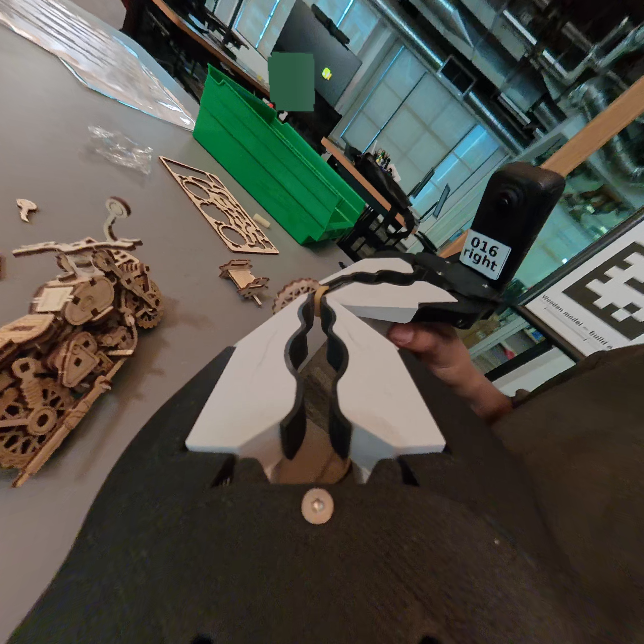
From where the picture was taken, the spot at pixel 574,200 is about 15.6 feet away.
As the crow flies, the spot at pixel 598,25 to the spot at pixel 574,200 is 8.8 feet.
The spot at pixel 332,30 has a depth from the camera of 14.8 feet.
Along the camera's viewing axis, the spot at pixel 598,25 is 9.1 feet out.
In this image, the depth of the spot at pixel 494,277 is roughly 0.7 feet.
Given the spot at pixel 612,220 and the spot at pixel 150,4, the farther one from the lens is the spot at pixel 612,220.
